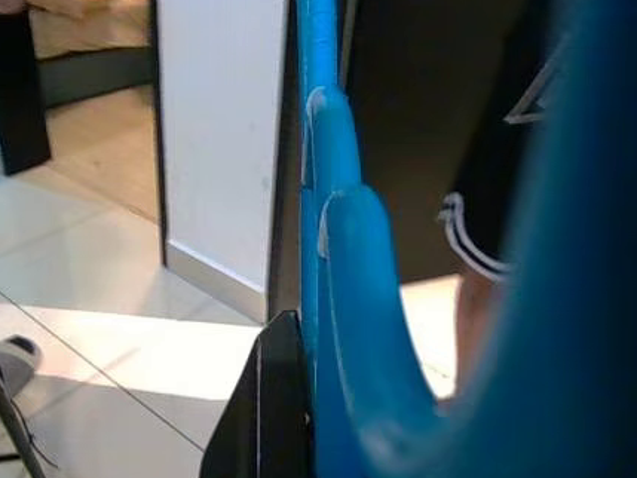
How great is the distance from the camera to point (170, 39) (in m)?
1.20

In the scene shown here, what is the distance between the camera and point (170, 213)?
4.693ft

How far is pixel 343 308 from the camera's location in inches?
2.48

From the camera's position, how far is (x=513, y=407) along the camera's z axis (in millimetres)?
54

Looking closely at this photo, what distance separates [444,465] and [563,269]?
0.02 m

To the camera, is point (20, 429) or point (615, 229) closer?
point (615, 229)

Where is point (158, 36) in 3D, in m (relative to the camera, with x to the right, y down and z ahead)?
(-0.328, -0.414, 1.213)

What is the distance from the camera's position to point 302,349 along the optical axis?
82 millimetres

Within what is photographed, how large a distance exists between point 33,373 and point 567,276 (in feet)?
4.35

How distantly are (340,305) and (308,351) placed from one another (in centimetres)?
2.1

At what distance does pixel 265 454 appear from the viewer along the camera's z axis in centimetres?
6.7

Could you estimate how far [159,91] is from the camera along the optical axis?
127.8cm

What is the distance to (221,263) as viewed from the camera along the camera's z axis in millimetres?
1389

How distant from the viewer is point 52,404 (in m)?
1.14

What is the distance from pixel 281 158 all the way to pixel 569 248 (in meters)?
1.12

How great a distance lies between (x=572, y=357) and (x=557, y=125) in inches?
0.76

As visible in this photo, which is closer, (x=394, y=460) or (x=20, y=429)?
(x=394, y=460)

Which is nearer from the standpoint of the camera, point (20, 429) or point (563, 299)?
point (563, 299)

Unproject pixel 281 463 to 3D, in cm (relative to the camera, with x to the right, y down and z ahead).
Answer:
(-0.4, 2.5, 6.6)

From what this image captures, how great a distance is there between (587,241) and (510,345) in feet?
0.04

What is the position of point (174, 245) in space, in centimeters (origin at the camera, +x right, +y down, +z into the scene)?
(-35.5, 1.6, 146.8)
